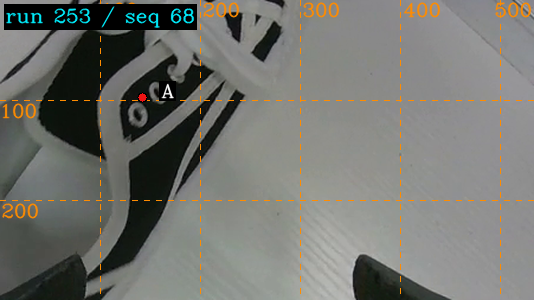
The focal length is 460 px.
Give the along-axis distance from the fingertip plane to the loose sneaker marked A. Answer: Approximately 6.2 centimeters
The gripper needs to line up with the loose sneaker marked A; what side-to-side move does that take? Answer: Left by 2.8 centimeters
